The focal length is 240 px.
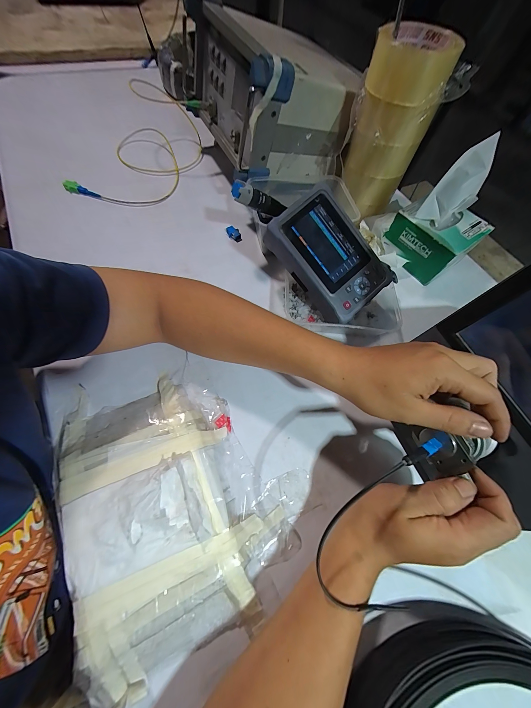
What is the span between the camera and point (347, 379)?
22.3 cm

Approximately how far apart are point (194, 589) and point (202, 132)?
0.763 m

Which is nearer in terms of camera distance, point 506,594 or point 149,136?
point 506,594

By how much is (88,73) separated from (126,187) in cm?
38.9

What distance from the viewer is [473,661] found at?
20.4 centimetres

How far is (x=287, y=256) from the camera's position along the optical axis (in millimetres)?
342

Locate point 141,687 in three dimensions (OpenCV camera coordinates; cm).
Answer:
(-10.1, 27.2, 20.0)

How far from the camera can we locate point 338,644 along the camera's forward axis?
18.5 centimetres

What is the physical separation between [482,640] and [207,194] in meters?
0.710

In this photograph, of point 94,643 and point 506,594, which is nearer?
point 94,643

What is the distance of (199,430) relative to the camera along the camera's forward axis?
0.279 meters

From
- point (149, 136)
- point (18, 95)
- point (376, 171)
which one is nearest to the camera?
point (376, 171)

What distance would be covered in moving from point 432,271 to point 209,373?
0.404 metres

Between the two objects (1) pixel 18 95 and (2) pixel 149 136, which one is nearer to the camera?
(2) pixel 149 136

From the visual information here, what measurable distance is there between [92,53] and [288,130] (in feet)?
2.200

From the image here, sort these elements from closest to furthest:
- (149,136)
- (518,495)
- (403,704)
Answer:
1. (403,704)
2. (518,495)
3. (149,136)

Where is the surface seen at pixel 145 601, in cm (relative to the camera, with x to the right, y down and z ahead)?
(-10.2, 21.0, 20.8)

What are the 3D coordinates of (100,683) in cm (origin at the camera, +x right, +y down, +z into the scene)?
(-13.1, 26.2, 19.5)

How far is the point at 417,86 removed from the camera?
1.034 feet

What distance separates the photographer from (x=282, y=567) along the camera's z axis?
254mm

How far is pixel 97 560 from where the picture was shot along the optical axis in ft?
0.699

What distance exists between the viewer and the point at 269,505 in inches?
10.83

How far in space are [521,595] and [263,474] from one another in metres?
0.304
